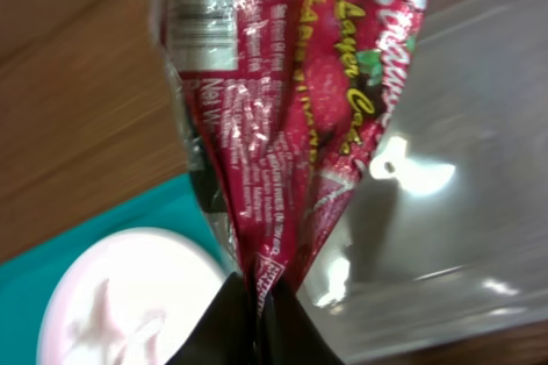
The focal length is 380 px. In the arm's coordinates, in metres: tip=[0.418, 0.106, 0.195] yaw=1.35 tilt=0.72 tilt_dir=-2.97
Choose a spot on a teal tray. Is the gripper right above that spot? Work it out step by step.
Teal tray: at (16, 288)
Spot straight below the gripper: (340, 259)
Error right in the picture: about -0.317 m
Error up in the picture: about -0.037 m
Picture right, in the arm's axes = (cos(yaw), sin(yaw)) = (cos(1.35), sin(1.35)) = (0.219, 0.976)
Picture up, in the arm's axes = (-sin(yaw), cos(yaw)) = (-0.976, 0.219)
Move = error right * picture right + error up * picture up = -0.317 * (0.219, 0.976) + (-0.037) * (-0.976, 0.219) = (-0.033, -0.317) m
Goal = tip + move = (0.418, 0.106) + (-0.033, -0.317) = (0.385, -0.211) m
Distance to move = sqrt((-0.033)^2 + (-0.317)^2) = 0.319 m
Lined up (within 0.02 m)? 0.319 >= 0.02, so no
